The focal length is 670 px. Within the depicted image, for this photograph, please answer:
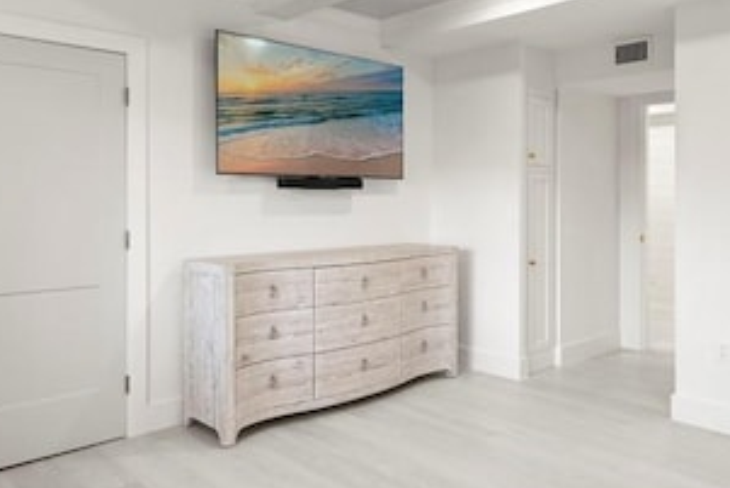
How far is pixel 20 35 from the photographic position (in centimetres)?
330

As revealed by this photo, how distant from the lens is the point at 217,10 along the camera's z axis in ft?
13.0

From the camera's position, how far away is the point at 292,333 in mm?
3838

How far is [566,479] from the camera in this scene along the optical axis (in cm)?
307

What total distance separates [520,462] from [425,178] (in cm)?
248

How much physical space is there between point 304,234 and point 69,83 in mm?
1669

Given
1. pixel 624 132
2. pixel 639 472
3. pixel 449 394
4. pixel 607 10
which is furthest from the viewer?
pixel 624 132

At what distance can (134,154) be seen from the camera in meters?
3.71

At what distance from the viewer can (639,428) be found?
3657 millimetres

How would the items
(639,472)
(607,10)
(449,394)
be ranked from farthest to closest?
(449,394), (607,10), (639,472)

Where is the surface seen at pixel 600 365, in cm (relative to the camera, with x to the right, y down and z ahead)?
(180, 90, 500)

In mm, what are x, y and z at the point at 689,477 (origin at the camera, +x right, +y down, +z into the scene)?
(1498, 1057, 3041)

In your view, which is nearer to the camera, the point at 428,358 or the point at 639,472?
the point at 639,472

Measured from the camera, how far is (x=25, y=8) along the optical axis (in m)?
3.32

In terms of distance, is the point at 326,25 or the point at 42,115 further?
the point at 326,25

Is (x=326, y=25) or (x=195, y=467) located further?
(x=326, y=25)

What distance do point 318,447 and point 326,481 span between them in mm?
412

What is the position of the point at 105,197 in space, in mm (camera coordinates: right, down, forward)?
(-1327, -256, 3618)

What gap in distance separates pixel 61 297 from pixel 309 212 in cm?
156

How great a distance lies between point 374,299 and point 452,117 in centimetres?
165

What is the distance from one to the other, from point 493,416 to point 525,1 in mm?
2439

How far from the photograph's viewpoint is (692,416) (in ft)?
12.1

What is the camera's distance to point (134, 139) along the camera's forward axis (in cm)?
370
